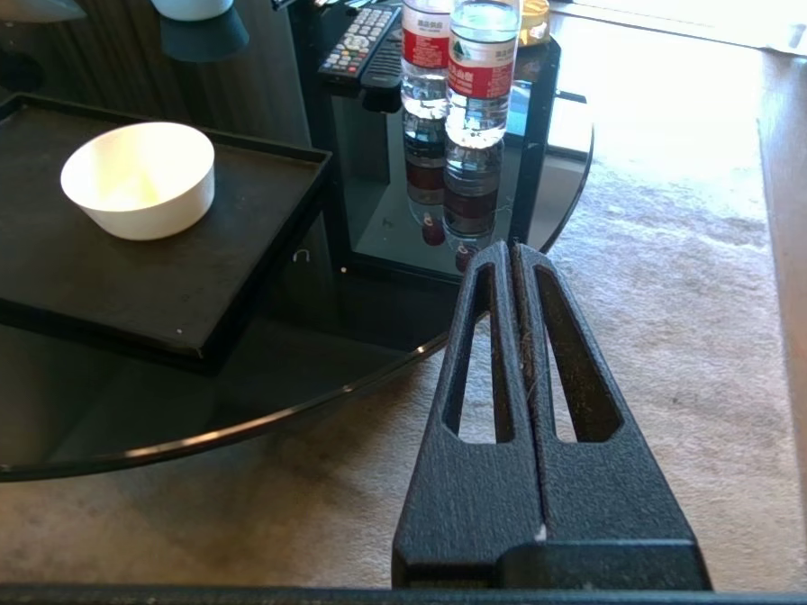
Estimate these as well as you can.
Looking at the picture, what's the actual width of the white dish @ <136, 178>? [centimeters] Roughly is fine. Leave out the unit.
12
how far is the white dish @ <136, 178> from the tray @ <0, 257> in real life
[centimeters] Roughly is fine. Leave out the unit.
12
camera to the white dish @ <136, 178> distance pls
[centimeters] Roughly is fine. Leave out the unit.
52
